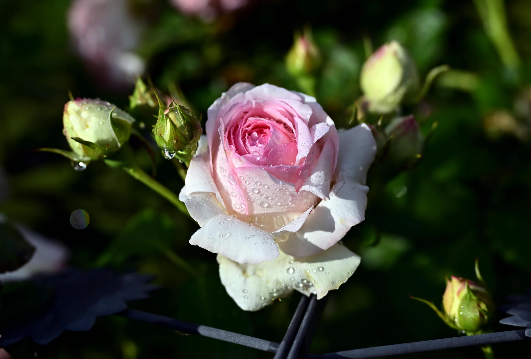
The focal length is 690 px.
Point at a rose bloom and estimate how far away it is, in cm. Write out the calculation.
Position in the image: (276, 193)
Edges: (268, 84), (284, 294)
Size in the image = √((284 - 268)² + (294 - 84)²) = 211 px
Actual size ≈ 7.4 cm
Distance = focal length × actual size / size in the image = 690 × 7.4 / 211 = 24.2 cm
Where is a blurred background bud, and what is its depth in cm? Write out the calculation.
Position in the image: (465, 305)
Edges: (445, 289), (490, 332)
Size in the image = √((490 - 445)² + (332 - 289)²) = 62 px
Actual size ≈ 2.3 cm
Distance = focal length × actual size / size in the image = 690 × 2.3 / 62 = 25.6 cm
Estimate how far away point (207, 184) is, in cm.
23.8
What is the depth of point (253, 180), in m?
0.234
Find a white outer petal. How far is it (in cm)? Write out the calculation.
Position in the image: (286, 279)
Edges: (224, 286), (358, 264)
Size in the image = √((358 - 224)² + (286 - 264)²) = 136 px
Actual size ≈ 4.8 cm
Distance = focal length × actual size / size in the image = 690 × 4.8 / 136 = 24.4 cm
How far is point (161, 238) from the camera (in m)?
0.330
